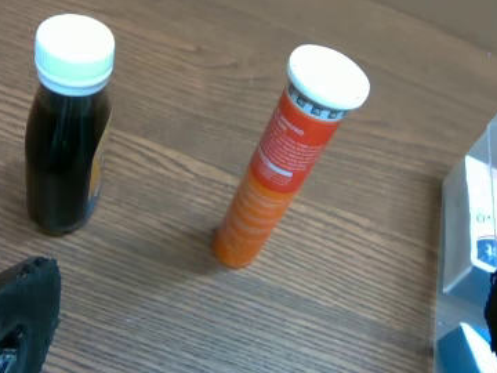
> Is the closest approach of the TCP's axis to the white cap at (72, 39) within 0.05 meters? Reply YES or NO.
NO.
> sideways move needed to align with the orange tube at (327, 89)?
0.021 meters to the right.
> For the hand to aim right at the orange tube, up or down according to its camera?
Up.
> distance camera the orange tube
About 0.164 meters.
